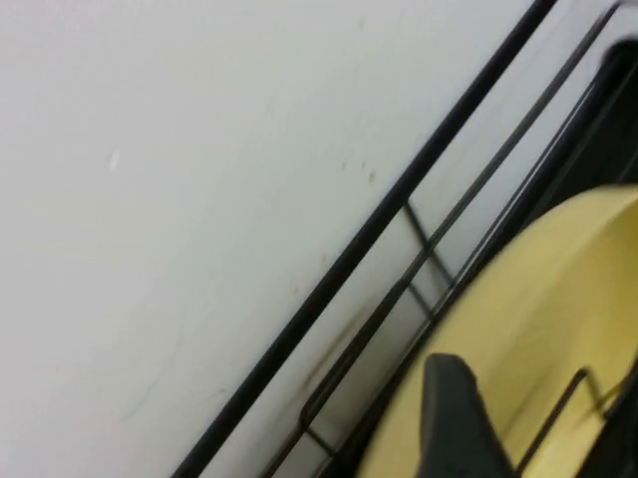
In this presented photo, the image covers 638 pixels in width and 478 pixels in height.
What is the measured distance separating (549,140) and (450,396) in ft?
1.283

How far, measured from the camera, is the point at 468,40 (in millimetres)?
305

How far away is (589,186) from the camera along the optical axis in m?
0.429

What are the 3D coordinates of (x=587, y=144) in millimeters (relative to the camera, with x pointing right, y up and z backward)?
(200, 76, -447)

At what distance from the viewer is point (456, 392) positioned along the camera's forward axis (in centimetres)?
9.4

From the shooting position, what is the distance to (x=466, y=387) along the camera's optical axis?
0.315 feet

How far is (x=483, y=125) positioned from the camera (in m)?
0.363

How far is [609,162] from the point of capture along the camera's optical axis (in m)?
0.433

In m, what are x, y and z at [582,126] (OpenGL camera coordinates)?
(0.199, 0.090, -0.454)

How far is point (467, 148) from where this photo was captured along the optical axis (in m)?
0.359

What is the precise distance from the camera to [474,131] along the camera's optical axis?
357 millimetres

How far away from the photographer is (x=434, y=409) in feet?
0.295

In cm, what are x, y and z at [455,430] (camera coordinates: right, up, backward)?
(1.9, -2.5, -8.4)
